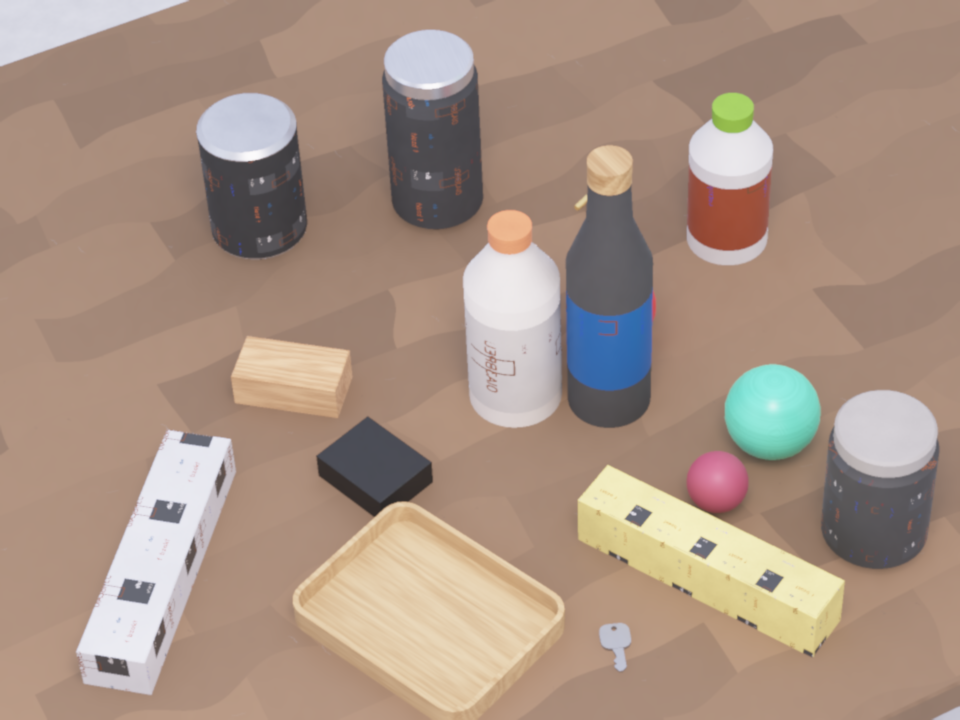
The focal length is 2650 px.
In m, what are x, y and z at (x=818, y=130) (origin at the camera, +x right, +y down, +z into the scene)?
(0.268, -0.182, 2.102)

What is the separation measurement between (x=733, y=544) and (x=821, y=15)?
0.608 m

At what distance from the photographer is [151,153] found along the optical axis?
6.923 feet

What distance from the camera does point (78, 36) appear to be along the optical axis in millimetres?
3645

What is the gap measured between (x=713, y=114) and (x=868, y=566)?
1.174 ft

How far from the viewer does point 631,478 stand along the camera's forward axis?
5.918 ft

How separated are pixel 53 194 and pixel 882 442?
2.351ft

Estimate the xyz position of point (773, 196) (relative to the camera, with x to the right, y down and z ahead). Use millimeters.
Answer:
(227, -126, 2052)

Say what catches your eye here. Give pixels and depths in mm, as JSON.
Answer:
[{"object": "box", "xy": [157, 563], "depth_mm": 1777}, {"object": "key", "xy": [616, 642], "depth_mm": 1760}]

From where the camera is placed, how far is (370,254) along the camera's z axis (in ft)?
6.638

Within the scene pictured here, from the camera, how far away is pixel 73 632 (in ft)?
5.857

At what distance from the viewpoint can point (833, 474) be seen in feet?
5.756

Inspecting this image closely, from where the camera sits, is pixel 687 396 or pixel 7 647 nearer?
pixel 7 647

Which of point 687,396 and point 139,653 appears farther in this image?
point 687,396

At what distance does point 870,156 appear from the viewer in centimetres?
207.9

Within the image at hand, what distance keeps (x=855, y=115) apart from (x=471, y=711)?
65.5cm

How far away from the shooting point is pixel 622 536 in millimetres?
1790
